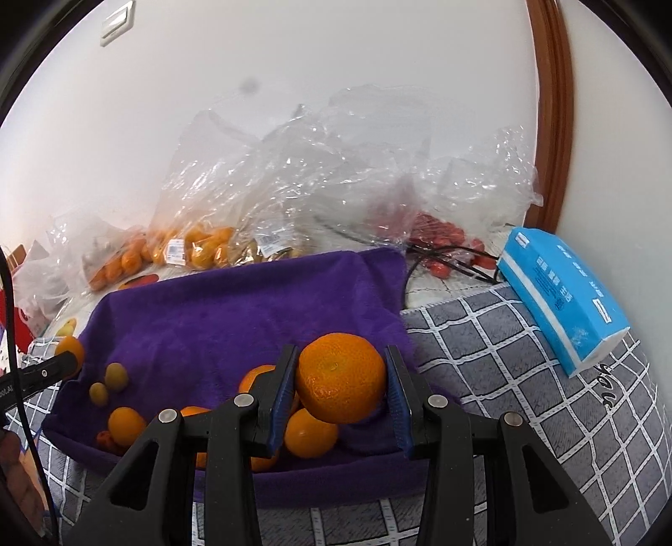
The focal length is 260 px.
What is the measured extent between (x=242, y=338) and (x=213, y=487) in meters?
0.188

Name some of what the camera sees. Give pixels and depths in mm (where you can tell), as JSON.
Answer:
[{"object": "orange fruit", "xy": [126, 425]}, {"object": "grey checked cloth", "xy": [525, 378], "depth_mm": 158}, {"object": "blue tissue pack", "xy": [562, 290], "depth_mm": 162}, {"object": "purple towel", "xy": [235, 310], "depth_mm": 248}, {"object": "dimpled tangerine", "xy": [339, 378], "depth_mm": 93}]

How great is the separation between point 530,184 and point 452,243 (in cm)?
15.7

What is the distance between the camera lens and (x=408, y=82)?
292 mm

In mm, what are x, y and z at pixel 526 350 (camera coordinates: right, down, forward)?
(159, 55, 175)

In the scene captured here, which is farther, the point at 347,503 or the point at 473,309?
the point at 473,309

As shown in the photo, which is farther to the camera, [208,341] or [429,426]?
[208,341]

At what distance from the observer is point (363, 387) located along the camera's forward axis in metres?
0.093

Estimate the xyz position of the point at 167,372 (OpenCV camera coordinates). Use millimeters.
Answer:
(-157, 78, 188)

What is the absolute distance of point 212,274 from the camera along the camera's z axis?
25.5 centimetres

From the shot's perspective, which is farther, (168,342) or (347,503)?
(168,342)

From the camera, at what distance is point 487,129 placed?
0.332 meters

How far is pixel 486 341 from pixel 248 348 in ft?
0.683

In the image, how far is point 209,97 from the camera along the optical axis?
0.917ft

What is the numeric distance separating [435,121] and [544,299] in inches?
12.26

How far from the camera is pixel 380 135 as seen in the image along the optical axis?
184 mm

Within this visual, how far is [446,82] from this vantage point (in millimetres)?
287

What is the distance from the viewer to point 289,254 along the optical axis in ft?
0.986
